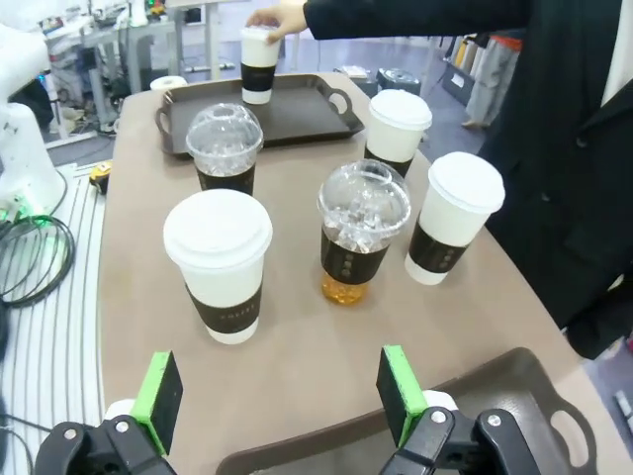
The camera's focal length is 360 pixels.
Need depth of the paper cup near (257, 68) from the camera. Give it in cm. Reply in plain English.

Judging by eye, the paper cup near (257, 68) is 66.6 centimetres from the camera.

Camera distance of the point at (485, 348) in cm? Reply in plain English.

The depth of the point at (485, 348) is 40.8 centimetres.

From where this photo was taken, how far away is the point at (285, 189) in cm? Reply in plain English.

From the lens, the point at (285, 189) is about 56.8 centimetres away.

Determine whether the point at (314, 287) is positioned farther from the camera than the point at (507, 149). Answer yes or no.

No.

Which sits in front relative to the camera, the point at (533, 257) or the point at (101, 86)? Reply in plain English.

Checking the point at (533, 257) against the point at (101, 86), the one with less depth is the point at (533, 257).

Please report the distance between the lens and the point at (191, 119). Give it in cm. Reply in plain English.

In this image, the depth of the point at (191, 119) is roughly 68.5 centimetres.

